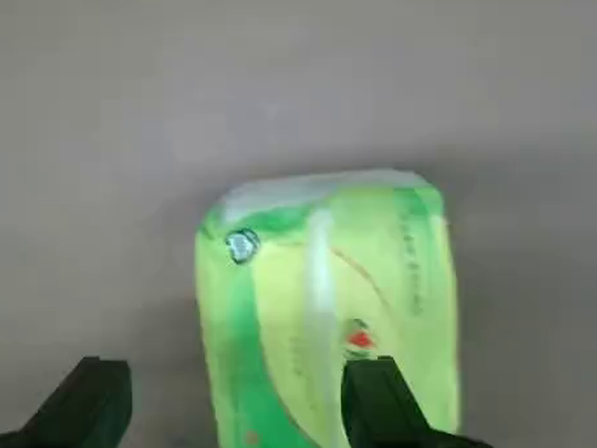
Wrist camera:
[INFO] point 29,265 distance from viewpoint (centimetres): 26.7
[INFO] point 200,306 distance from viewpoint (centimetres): 22.1
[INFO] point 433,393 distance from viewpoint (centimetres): 21.3
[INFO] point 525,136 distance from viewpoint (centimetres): 24.8
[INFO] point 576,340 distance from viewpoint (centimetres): 25.9
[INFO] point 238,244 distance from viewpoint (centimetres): 20.7
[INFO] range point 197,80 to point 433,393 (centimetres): 18.2
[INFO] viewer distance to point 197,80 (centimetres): 25.1
